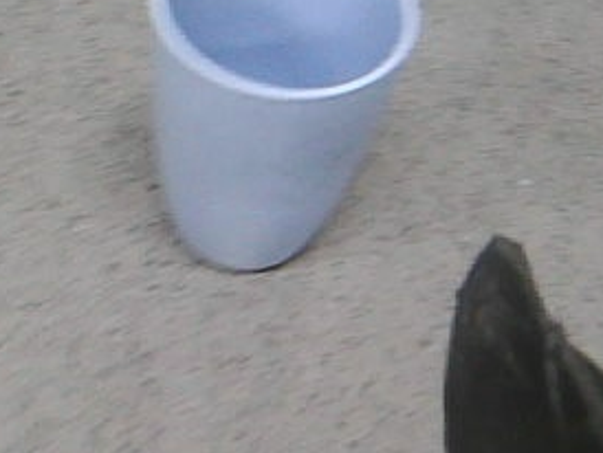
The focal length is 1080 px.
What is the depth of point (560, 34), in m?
0.48
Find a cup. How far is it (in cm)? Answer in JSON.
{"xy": [287, 20], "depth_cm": 36.7}
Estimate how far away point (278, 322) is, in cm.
37.0
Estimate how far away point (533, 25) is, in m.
0.48
